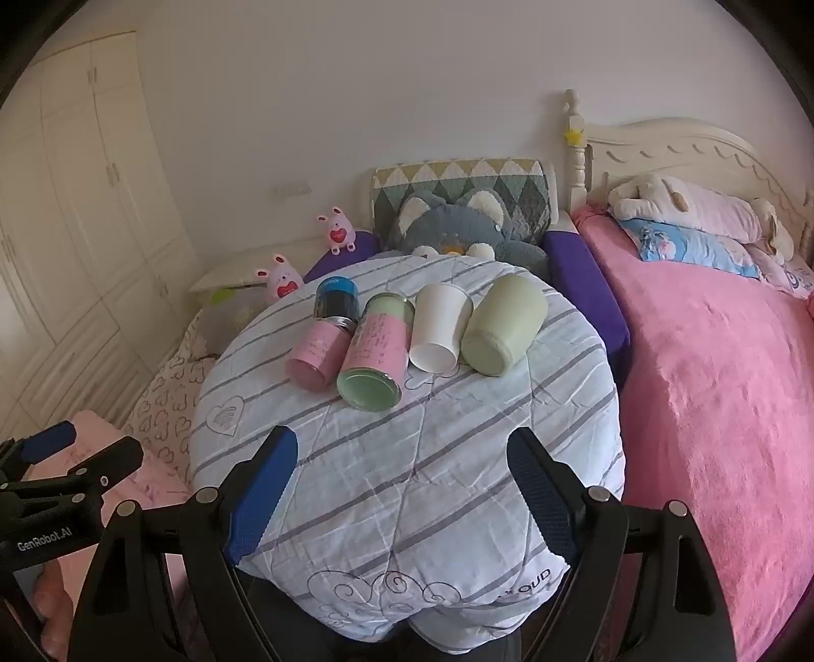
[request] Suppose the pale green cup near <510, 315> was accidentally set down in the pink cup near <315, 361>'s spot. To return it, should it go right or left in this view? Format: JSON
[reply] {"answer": "right"}
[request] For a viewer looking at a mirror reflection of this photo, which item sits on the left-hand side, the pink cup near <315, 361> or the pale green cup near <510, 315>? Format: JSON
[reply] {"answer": "the pale green cup"}
